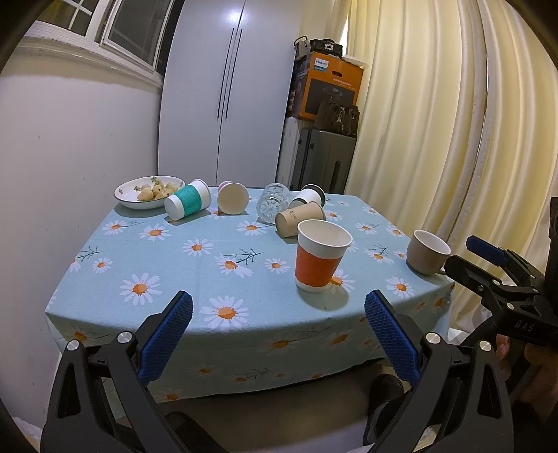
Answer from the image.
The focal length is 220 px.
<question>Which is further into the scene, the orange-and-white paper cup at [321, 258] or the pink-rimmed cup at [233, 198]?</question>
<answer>The pink-rimmed cup.</answer>
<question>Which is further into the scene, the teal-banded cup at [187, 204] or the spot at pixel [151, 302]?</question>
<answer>The teal-banded cup at [187, 204].</answer>
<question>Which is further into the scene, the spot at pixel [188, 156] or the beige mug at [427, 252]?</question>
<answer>The spot at pixel [188, 156].</answer>
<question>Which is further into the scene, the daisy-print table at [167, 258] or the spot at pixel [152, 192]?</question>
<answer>The spot at pixel [152, 192].</answer>
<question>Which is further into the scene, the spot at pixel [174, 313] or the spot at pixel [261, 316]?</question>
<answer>The spot at pixel [261, 316].</answer>
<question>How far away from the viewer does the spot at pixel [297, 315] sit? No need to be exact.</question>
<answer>11 inches.</answer>
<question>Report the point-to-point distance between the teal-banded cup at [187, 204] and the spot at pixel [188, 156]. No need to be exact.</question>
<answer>53 inches.</answer>
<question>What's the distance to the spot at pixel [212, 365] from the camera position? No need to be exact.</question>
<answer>10 inches.</answer>
